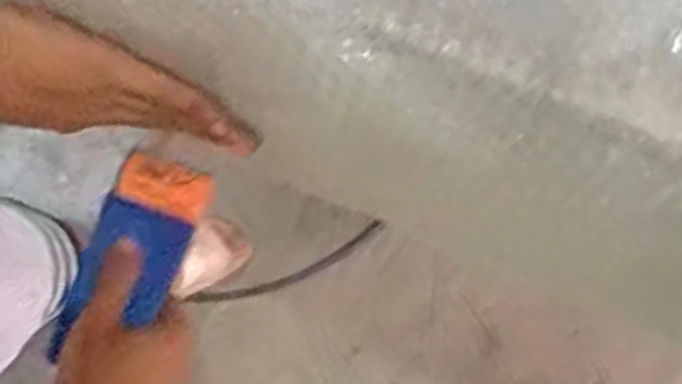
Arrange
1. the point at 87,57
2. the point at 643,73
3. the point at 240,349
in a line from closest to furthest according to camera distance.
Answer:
the point at 643,73
the point at 87,57
the point at 240,349

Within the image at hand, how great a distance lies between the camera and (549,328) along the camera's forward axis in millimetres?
1341

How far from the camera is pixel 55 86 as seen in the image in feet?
1.416

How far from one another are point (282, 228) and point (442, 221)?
25.3 centimetres

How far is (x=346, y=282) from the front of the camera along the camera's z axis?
136.2 cm

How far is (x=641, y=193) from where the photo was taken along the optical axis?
1.283ft

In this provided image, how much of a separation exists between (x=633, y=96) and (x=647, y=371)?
42.92 inches

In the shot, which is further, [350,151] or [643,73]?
[350,151]

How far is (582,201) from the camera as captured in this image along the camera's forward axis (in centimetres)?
40.7

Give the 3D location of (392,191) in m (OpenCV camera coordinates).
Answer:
(0.080, -0.002, 1.360)

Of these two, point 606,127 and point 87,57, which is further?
point 87,57

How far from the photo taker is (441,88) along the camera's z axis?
38.2 cm

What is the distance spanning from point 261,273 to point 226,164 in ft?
0.611

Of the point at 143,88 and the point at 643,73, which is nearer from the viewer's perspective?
the point at 643,73

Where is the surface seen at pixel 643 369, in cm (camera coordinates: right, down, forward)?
(46.4, 27.1, 134.3)

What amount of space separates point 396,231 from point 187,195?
2.670 feet

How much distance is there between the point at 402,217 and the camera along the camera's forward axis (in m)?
1.362

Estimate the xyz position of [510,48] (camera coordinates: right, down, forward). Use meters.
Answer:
(0.071, -0.060, 0.360)

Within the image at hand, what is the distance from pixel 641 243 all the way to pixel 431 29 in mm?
154

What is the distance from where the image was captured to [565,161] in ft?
1.277

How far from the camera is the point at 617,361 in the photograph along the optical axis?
134.2 cm

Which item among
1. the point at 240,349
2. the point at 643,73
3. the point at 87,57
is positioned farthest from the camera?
the point at 240,349

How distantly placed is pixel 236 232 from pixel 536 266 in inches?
18.34
